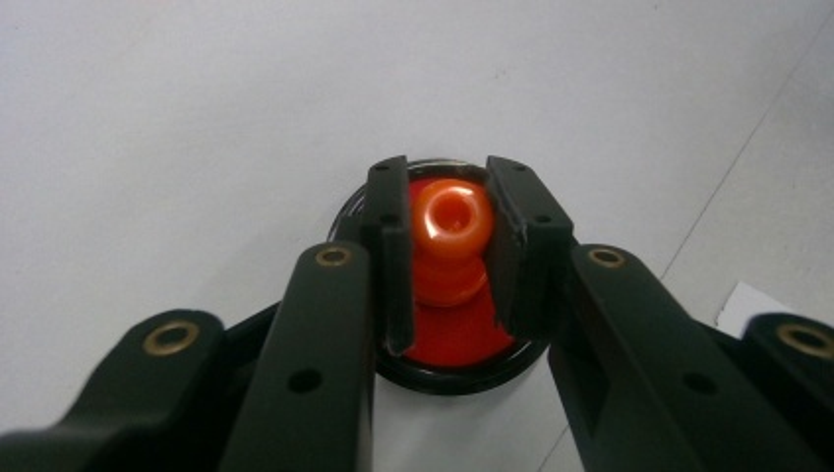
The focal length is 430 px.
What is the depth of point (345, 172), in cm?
14.0
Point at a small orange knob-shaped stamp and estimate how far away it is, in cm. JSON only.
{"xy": [449, 209], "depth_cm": 10.2}
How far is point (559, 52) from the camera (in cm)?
16.8
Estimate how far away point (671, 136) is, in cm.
15.6
